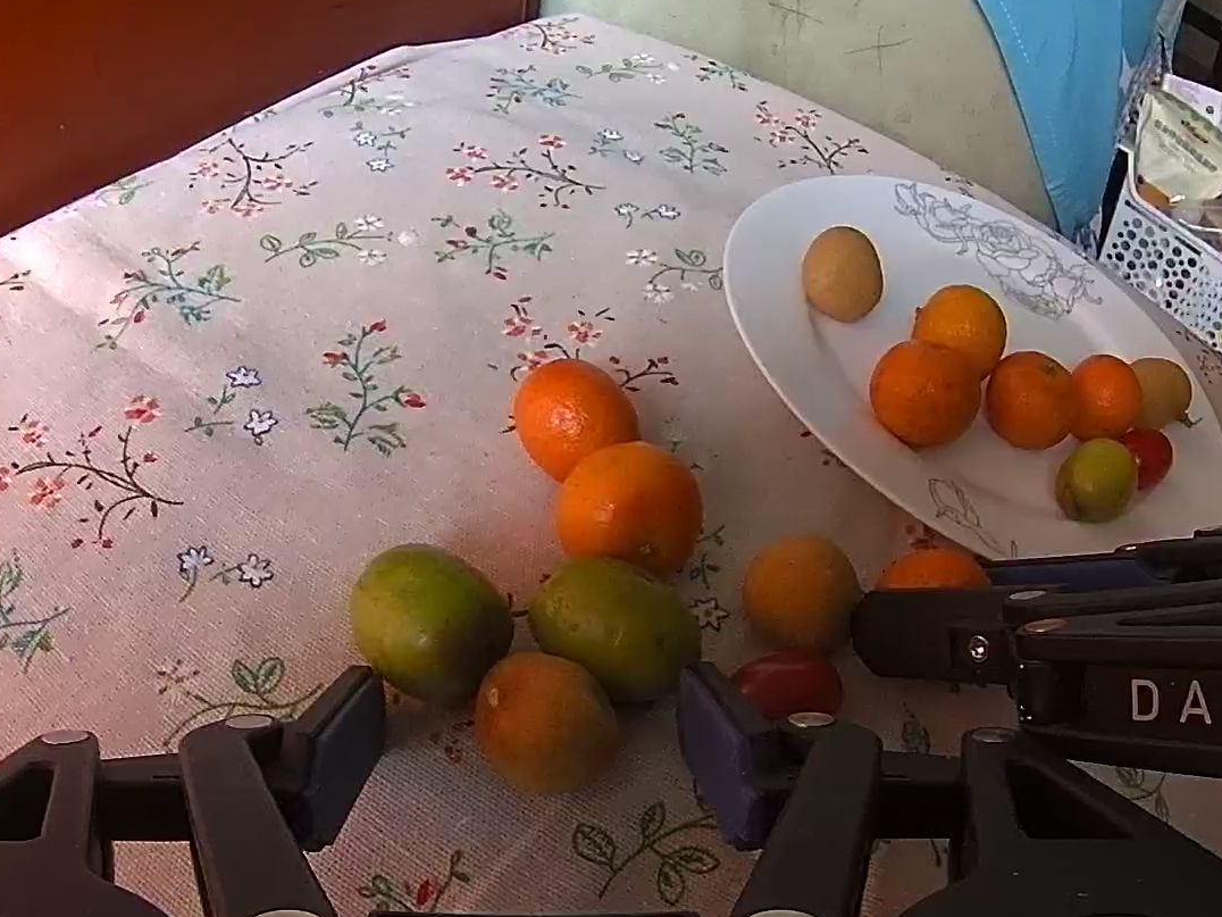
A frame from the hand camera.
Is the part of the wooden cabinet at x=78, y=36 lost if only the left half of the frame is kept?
no
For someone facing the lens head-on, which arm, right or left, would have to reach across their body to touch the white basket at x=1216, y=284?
right
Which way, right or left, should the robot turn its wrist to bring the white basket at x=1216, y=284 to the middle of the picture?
right
